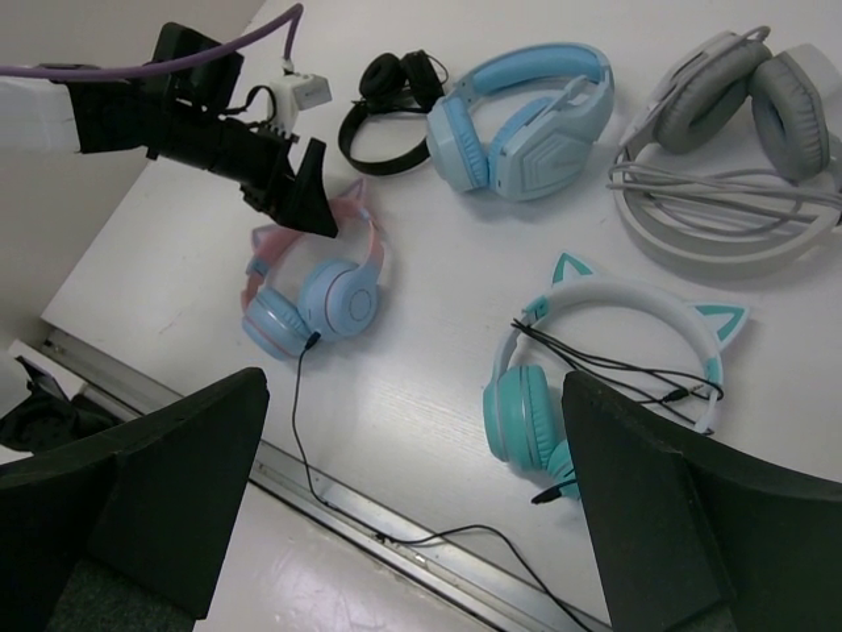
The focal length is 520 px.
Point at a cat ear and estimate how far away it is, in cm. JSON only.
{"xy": [726, 319], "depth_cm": 42.1}
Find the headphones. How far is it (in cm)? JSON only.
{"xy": [540, 152], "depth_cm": 49.5}
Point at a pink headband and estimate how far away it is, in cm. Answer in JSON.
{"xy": [272, 240], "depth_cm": 64.2}
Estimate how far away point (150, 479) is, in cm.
8.8
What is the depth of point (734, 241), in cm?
47.0
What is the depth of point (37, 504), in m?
0.064
